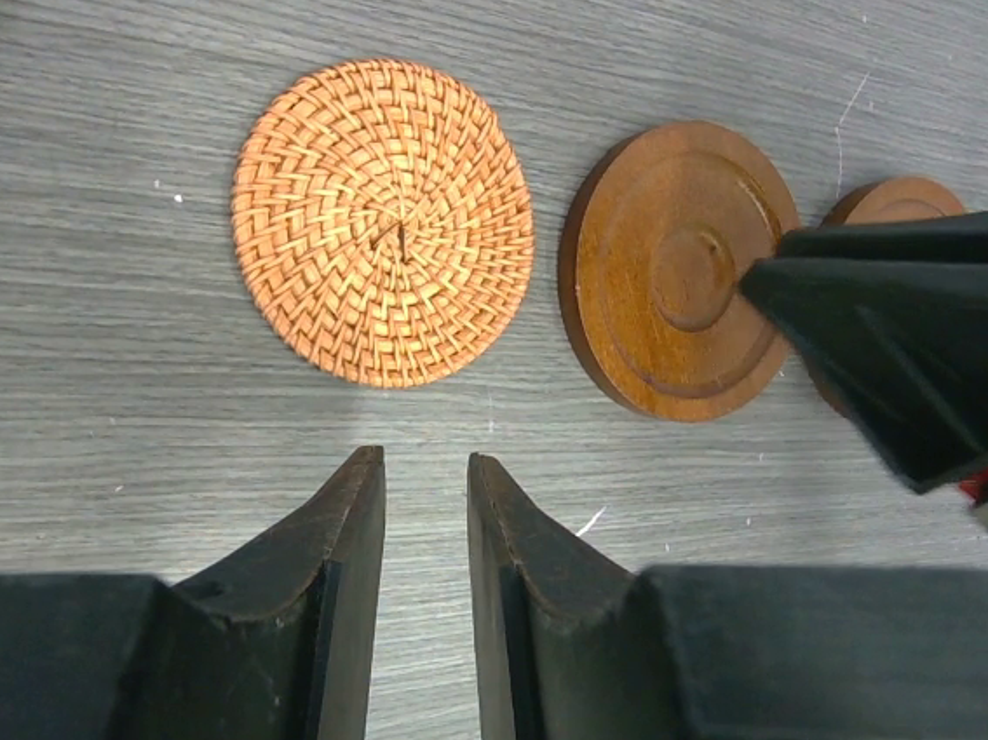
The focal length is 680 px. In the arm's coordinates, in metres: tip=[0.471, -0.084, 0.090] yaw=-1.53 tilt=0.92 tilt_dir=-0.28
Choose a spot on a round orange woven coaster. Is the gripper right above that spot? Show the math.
Round orange woven coaster: pixel (384, 213)
Spot straight below the gripper: (338, 434)
Error right in the picture ≈ 0.011 m
Error up in the picture ≈ 0.069 m
Picture right, in the arm's axes = (cos(yaw), sin(yaw)) = (cos(-1.53), sin(-1.53)) = (0.041, -0.999)
Picture up, in the arm's axes = (-sin(yaw), cos(yaw)) = (0.999, 0.041)
Move = error right × picture right + error up × picture up = 0.011 × (0.041, -0.999) + 0.069 × (0.999, 0.041) = (0.069, -0.008) m
New position = tip + move = (0.471, -0.084) + (0.069, -0.008) = (0.540, -0.092) m
Length of the move = √(0.069² + (-0.008)²) = 0.069 m
Lined up (within 0.02 m)? 0.069 ≥ 0.02, so no
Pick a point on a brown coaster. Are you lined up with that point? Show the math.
Brown coaster: pixel (903, 199)
Spot straight below the gripper: (338, 434)
Error right in the picture ≈ 0.240 m
Error up in the picture ≈ 0.095 m
Picture right, in the arm's axes = (cos(yaw), sin(yaw)) = (cos(-1.53), sin(-1.53)) = (0.041, -0.999)
Picture up, in the arm's axes = (-sin(yaw), cos(yaw)) = (0.999, 0.041)
Move = error right × picture right + error up × picture up = 0.240 × (0.041, -0.999) + 0.095 × (0.999, 0.041) = (0.105, -0.236) m
New position = tip + move = (0.471, -0.084) + (0.105, -0.236) = (0.576, -0.320) m
Length of the move = √(0.105² + (-0.236)²) = 0.258 m
Lined up (within 0.02 m)? 0.258 ≥ 0.02, so no
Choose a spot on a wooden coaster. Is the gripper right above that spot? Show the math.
Wooden coaster: pixel (685, 204)
Spot straight below the gripper: (338, 434)
Error right in the picture ≈ 0.125 m
Error up in the picture ≈ 0.082 m
Picture right, in the arm's axes = (cos(yaw), sin(yaw)) = (cos(-1.53), sin(-1.53)) = (0.041, -0.999)
Picture up, in the arm's axes = (-sin(yaw), cos(yaw)) = (0.999, 0.041)
Move = error right × picture right + error up × picture up = 0.125 × (0.041, -0.999) + 0.082 × (0.999, 0.041) = (0.087, -0.122) m
New position = tip + move = (0.471, -0.084) + (0.087, -0.122) = (0.558, -0.206) m
Length of the move = √(0.087² + (-0.122)²) = 0.150 m
Lined up (within 0.02 m)? 0.150 ≥ 0.02, so no
